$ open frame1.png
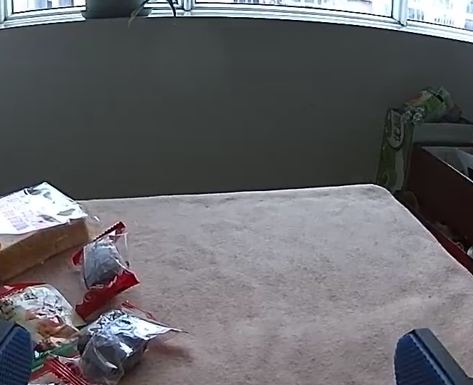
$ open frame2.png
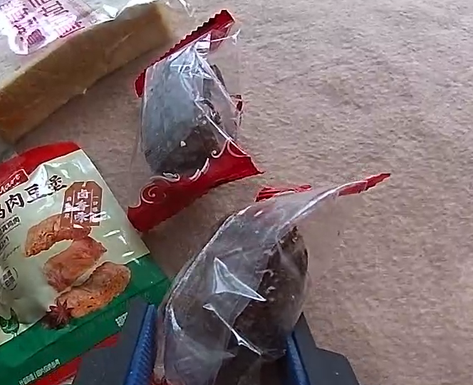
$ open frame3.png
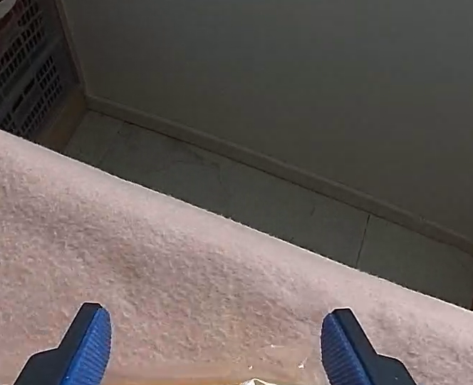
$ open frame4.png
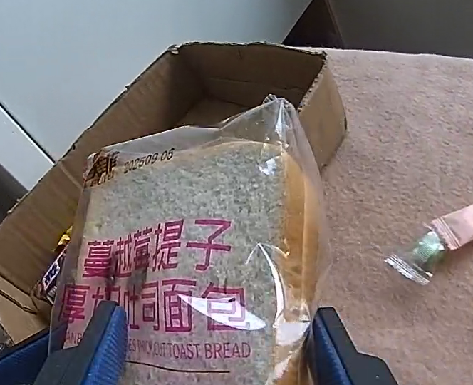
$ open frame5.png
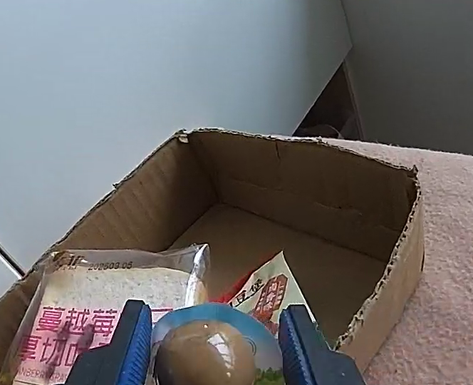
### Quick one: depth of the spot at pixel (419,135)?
Around 75.6 centimeters.

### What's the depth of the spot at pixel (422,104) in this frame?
Around 70.8 centimeters.

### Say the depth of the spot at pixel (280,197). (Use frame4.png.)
Around 11.8 centimeters.

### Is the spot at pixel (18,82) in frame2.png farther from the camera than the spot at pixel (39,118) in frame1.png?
No.

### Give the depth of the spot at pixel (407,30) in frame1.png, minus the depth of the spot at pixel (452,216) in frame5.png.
68.4 centimeters.

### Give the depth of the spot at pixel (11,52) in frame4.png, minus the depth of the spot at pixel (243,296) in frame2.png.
24.5 centimeters.

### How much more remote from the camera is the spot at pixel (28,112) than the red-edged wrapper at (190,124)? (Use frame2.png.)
Around 4.6 centimeters.

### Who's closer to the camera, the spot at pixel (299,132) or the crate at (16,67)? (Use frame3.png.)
The crate at (16,67).

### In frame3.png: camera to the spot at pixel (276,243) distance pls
Around 17.6 centimeters.

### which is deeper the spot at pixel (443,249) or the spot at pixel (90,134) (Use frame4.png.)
The spot at pixel (90,134).

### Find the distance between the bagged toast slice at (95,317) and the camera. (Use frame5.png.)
Around 17.5 centimeters.

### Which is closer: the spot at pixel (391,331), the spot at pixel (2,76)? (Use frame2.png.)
The spot at pixel (391,331).

